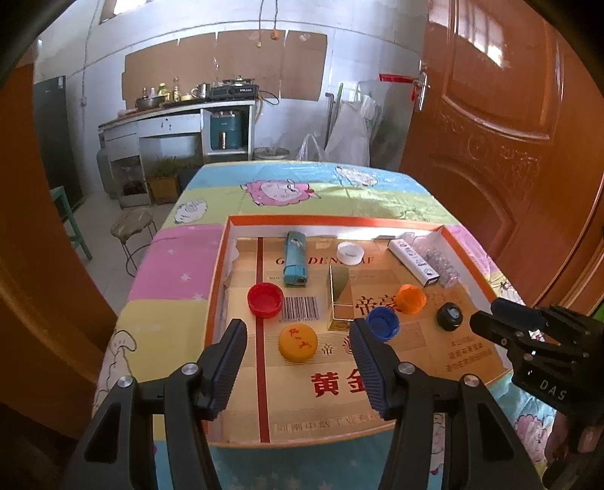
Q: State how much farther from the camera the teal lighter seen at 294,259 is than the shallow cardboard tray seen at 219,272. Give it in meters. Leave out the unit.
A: 0.031
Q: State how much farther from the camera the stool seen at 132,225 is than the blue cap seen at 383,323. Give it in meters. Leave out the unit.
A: 0.712
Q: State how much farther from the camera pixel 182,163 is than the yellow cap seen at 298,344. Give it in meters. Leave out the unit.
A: 1.343
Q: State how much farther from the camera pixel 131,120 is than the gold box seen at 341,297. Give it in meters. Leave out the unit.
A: 0.837
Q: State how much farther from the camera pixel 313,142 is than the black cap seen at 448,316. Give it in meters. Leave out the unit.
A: 0.933
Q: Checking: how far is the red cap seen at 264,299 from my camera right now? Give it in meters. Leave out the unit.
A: 0.193
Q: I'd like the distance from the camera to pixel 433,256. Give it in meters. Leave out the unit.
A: 0.256
